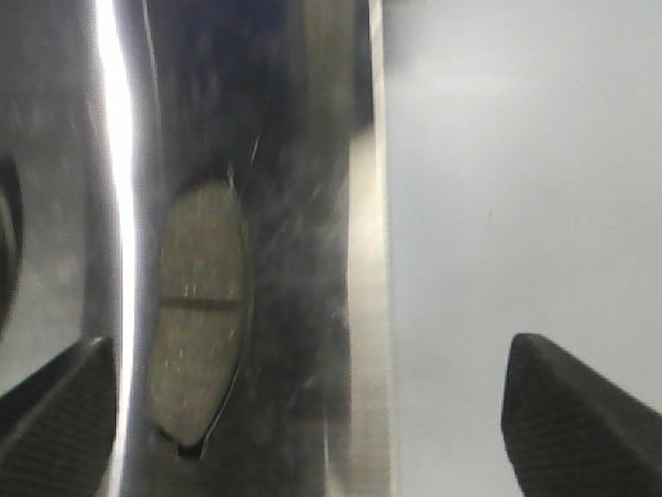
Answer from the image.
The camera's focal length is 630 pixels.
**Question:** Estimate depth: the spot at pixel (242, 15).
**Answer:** 0.277 metres

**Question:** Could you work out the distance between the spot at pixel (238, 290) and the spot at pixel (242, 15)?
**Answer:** 0.124 metres

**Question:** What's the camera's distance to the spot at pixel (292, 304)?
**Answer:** 0.252 metres

